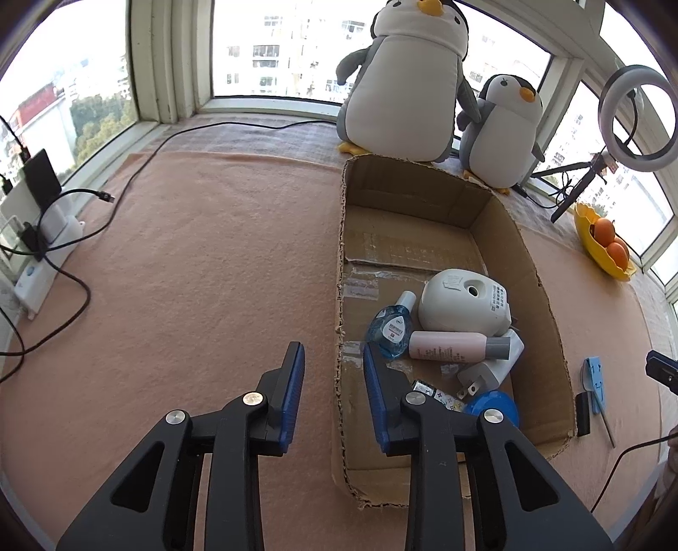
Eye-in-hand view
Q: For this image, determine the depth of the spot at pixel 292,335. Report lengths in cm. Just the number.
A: 18.2
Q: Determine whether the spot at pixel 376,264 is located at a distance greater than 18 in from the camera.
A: No
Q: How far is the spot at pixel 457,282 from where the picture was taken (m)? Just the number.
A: 0.169
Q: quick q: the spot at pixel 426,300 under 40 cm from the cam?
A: Yes
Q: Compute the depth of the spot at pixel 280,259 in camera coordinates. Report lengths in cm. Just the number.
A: 21.9
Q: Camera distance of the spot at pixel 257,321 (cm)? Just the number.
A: 18.3
